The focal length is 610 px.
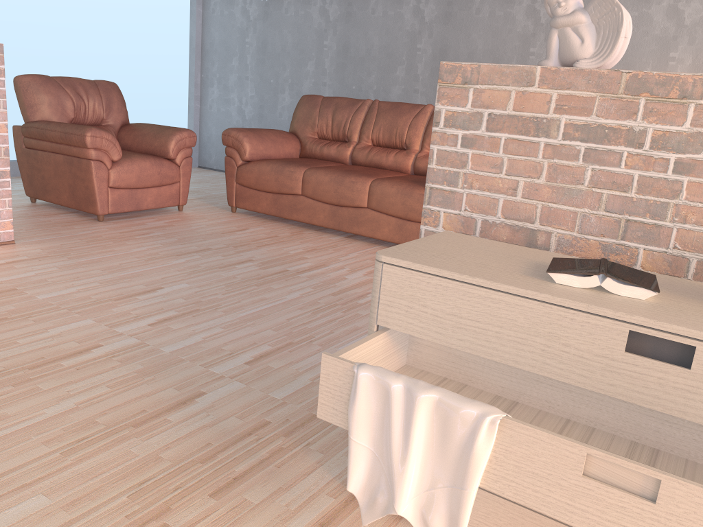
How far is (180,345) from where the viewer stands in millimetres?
2262

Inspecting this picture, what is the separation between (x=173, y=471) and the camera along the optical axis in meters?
1.52

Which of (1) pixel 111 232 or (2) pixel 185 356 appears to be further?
(1) pixel 111 232

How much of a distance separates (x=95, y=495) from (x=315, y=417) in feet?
2.14

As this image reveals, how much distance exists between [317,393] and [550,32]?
127 cm

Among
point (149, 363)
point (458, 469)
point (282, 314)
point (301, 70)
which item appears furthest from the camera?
point (301, 70)

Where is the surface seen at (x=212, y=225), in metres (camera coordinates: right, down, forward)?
(-0.98, -0.27, 4.30)

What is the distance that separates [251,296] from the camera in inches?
113

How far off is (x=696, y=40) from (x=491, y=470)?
4.50 m

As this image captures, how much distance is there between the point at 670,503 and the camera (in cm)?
88

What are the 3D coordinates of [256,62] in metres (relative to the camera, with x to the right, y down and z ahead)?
(-1.03, -2.19, 6.61)

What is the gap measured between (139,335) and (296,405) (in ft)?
2.57

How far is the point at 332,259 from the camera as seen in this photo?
369cm

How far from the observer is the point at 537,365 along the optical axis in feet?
3.86

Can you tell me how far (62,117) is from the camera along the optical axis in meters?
4.35

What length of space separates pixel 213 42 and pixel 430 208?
5.94 meters

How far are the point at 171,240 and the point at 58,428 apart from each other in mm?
2225

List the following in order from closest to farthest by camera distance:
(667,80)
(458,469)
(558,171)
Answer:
(458,469)
(667,80)
(558,171)

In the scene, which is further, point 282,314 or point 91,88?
point 91,88

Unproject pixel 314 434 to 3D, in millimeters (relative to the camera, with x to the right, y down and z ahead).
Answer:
(-105, 490, 1749)

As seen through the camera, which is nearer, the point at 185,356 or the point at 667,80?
the point at 667,80

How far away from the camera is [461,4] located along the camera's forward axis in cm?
529

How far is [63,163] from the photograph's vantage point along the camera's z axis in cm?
409
